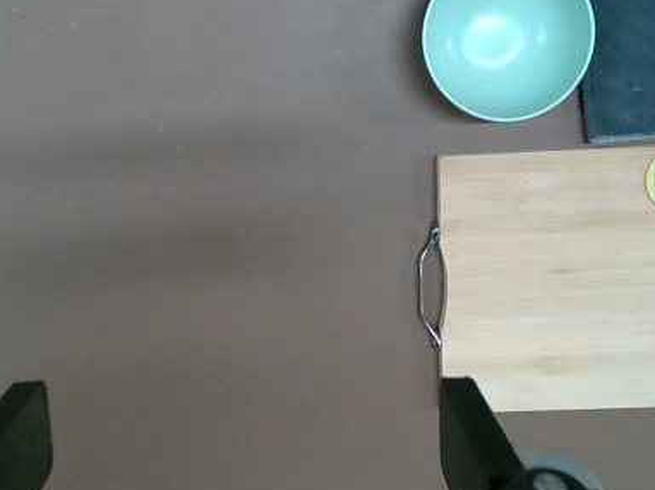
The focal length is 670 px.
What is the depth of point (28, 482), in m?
0.136
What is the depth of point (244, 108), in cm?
57.9
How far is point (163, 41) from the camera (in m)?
0.573
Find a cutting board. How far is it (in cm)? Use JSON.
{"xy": [582, 290], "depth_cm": 57.9}
